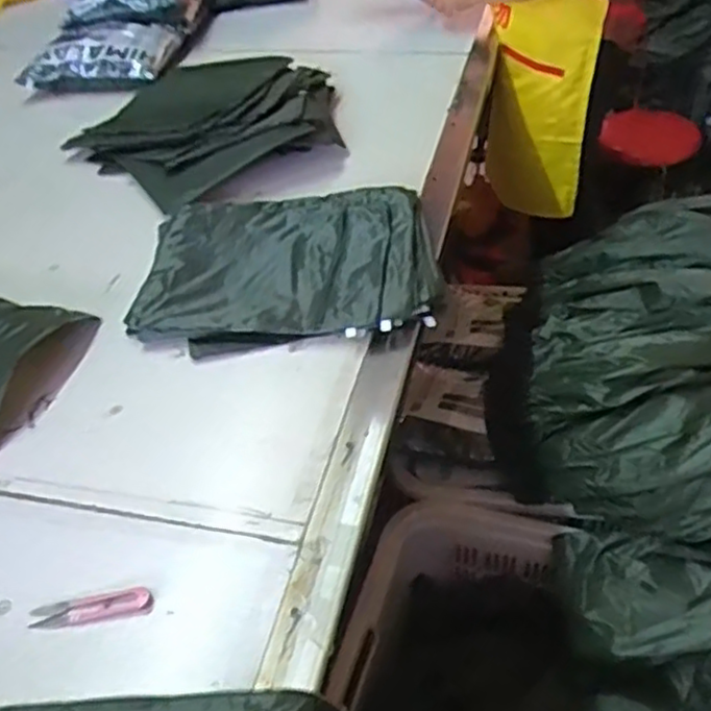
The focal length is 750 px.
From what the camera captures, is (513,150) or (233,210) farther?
(513,150)

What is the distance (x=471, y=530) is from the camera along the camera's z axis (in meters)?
1.186

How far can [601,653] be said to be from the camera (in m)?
1.065

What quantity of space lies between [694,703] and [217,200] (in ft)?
3.204

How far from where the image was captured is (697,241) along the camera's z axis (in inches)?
51.43

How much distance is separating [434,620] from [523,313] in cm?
54.4

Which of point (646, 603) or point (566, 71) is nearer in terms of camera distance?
point (646, 603)

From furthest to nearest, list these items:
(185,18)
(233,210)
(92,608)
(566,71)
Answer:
(185,18)
(566,71)
(233,210)
(92,608)

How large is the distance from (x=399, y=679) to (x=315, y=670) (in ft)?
1.825

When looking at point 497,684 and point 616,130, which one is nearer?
point 497,684

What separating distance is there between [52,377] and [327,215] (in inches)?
17.56

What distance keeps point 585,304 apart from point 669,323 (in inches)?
5.91

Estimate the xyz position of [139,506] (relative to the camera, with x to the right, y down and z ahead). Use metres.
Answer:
(-0.202, 0.141, 0.701)

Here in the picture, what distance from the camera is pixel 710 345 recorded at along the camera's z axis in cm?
110.8

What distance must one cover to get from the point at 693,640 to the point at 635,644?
0.077 metres

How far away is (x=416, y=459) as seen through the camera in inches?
50.24

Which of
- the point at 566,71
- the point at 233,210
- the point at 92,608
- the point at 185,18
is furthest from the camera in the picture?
the point at 185,18

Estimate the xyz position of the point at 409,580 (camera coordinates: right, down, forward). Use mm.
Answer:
(90, 375, 1251)

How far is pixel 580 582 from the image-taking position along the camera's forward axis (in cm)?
111.4

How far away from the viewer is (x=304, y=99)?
1.247 m

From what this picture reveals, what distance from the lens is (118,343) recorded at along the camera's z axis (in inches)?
34.45

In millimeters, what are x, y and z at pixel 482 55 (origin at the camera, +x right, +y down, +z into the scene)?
(275, -651, 1628)

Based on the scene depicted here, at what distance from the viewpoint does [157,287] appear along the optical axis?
94.6 cm
